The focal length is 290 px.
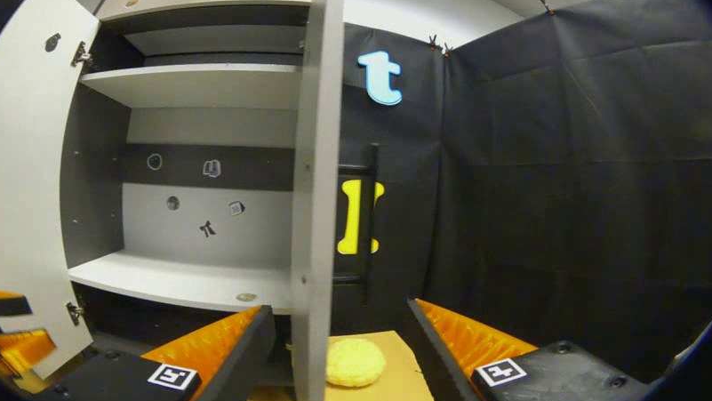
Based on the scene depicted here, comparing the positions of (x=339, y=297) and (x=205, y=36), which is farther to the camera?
(x=339, y=297)

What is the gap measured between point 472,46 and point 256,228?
1191mm

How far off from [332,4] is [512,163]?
0.950 meters

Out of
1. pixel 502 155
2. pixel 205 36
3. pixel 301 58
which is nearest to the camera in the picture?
pixel 205 36

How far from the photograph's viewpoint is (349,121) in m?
1.000

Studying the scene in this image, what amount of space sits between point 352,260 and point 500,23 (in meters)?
1.939

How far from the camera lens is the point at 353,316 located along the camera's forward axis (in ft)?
3.536

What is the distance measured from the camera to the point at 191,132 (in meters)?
0.612

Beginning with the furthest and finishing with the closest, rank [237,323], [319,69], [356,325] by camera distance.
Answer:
[356,325] > [319,69] > [237,323]

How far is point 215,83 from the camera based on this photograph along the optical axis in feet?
1.482

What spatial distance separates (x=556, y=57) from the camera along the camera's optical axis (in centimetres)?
68.0

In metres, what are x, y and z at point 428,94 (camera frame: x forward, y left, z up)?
(1.109, -0.320, 0.504)

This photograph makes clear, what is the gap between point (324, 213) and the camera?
0.174 metres

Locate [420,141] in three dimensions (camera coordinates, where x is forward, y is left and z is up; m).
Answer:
(1.107, -0.266, 0.265)

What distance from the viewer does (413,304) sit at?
143 mm

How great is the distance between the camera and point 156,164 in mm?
595

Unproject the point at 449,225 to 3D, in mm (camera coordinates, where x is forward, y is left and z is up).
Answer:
(1149, -393, -123)

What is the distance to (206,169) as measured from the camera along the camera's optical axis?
63.2 centimetres

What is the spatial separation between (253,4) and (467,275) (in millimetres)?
1207

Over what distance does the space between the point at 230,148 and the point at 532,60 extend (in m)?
1.063

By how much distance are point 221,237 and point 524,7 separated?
269.6 centimetres

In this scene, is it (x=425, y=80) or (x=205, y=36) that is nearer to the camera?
(x=205, y=36)

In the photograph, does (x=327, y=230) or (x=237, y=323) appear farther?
(x=327, y=230)
